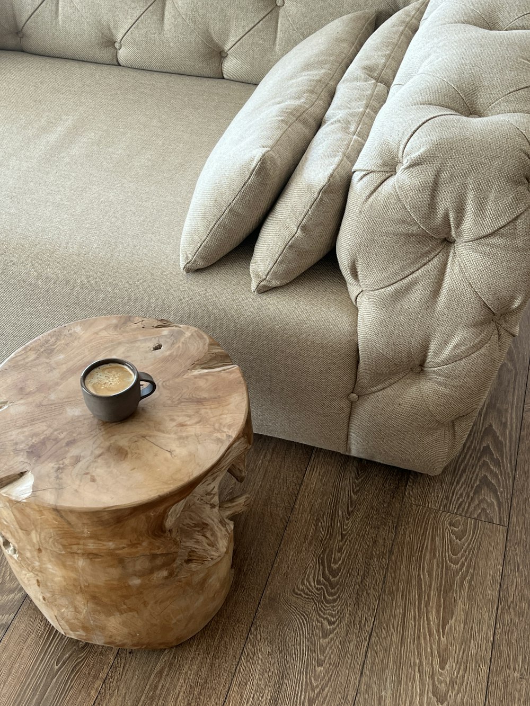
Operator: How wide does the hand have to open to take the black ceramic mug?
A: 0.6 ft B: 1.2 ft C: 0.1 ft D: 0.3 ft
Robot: D: 0.3 ft
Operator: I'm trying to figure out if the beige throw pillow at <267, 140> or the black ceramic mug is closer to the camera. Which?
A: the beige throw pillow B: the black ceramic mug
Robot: B: the black ceramic mug
